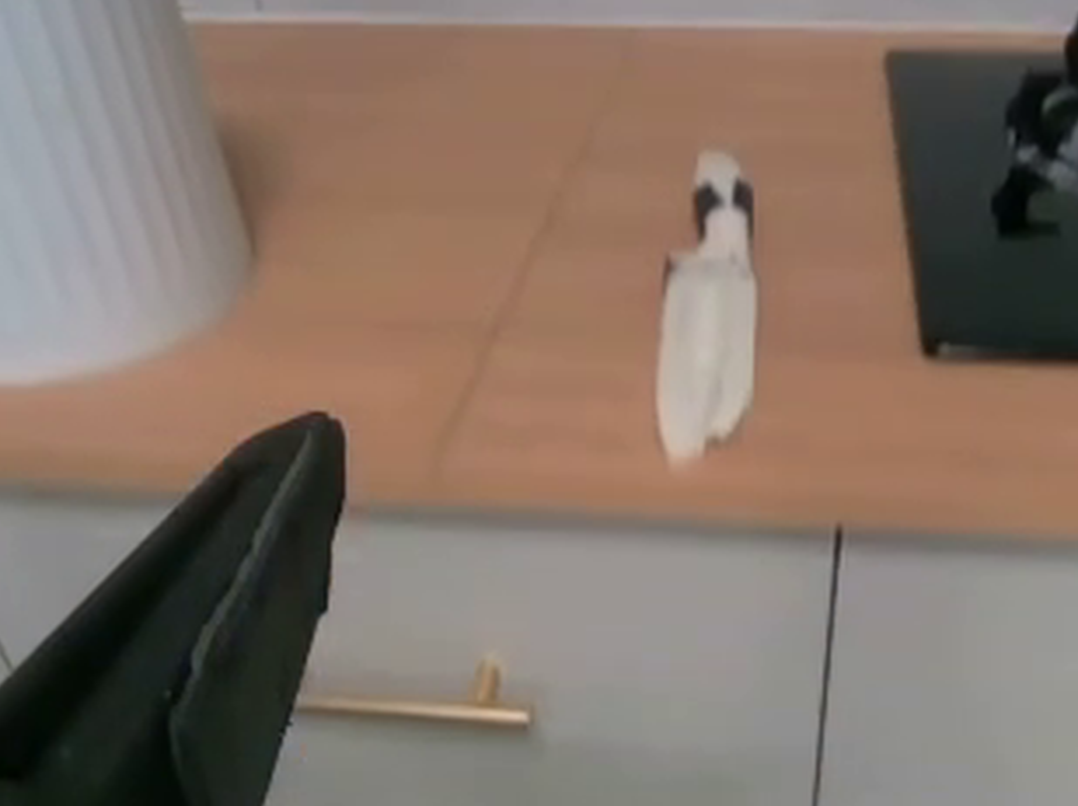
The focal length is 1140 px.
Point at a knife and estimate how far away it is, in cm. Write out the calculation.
Location: (706, 343)
Endpoints: (660, 306), (754, 312)
Size in the image = √((754 − 660)² + (312 − 306)²) = 94 px
Real size ≈ 4.2 cm
Depth = focal length × real size / size in the image = 1140 × 4.2 / 94 = 50.9 cm
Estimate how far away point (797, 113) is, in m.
0.74
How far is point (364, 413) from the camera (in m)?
0.47
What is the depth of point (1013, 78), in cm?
77.5
